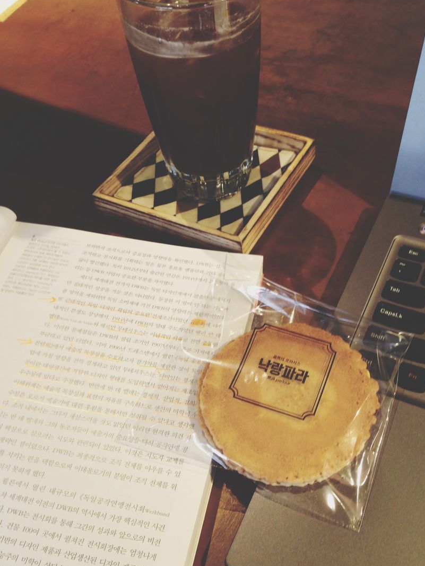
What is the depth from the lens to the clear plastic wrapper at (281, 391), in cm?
38.4
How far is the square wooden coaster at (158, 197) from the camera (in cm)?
55.0
